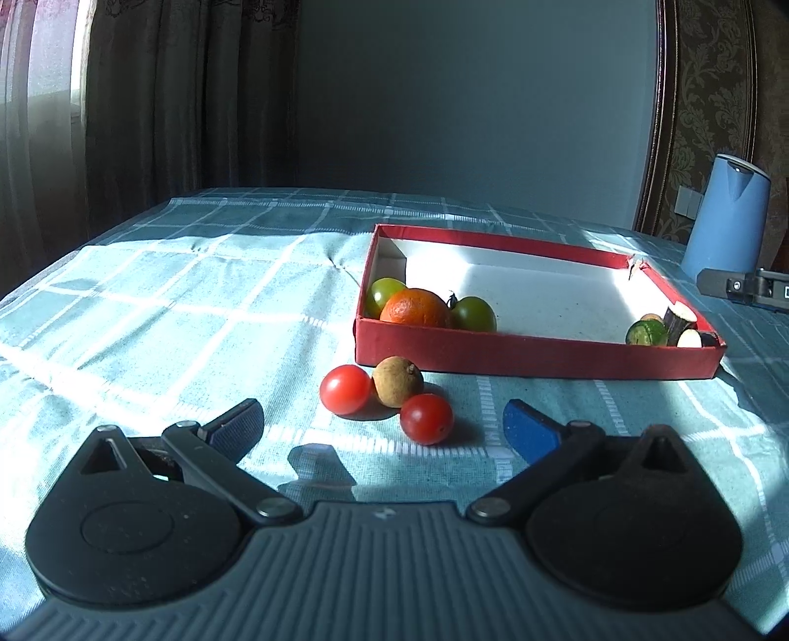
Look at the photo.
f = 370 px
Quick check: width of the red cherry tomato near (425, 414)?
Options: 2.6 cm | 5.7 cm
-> 2.6 cm
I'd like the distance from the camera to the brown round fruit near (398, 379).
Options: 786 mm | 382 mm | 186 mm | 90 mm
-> 186 mm
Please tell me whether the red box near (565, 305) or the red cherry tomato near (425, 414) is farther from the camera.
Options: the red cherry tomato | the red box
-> the red box
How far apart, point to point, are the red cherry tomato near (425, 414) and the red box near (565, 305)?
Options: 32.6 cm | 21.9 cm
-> 21.9 cm
